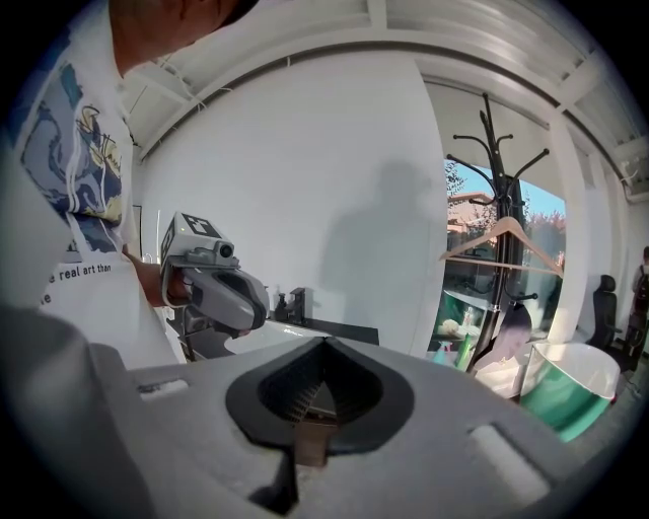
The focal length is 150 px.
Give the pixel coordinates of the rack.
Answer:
(504,192)

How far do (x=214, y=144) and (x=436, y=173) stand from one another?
5.340 ft

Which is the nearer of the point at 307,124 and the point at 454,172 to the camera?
the point at 307,124

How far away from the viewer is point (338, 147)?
0.703 metres

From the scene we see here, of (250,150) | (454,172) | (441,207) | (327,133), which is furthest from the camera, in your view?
(454,172)

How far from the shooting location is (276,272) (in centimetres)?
84.1

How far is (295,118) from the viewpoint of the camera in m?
0.751

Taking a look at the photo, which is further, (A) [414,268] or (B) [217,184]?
(B) [217,184]

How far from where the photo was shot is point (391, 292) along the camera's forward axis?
2.254 feet

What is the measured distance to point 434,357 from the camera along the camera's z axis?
29.92 inches

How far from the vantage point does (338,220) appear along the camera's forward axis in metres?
0.730

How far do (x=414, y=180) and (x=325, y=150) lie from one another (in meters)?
0.485

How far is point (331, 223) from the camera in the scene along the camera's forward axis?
2.432 feet

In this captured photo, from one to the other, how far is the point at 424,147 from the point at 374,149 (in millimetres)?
259

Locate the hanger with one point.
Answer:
(502, 244)

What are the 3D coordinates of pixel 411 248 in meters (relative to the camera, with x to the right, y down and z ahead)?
(0.395, -0.050, 0.651)

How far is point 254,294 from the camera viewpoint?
14.6 cm

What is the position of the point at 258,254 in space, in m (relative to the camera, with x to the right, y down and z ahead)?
(-0.400, -0.028, 0.868)

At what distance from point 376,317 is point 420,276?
0.956ft
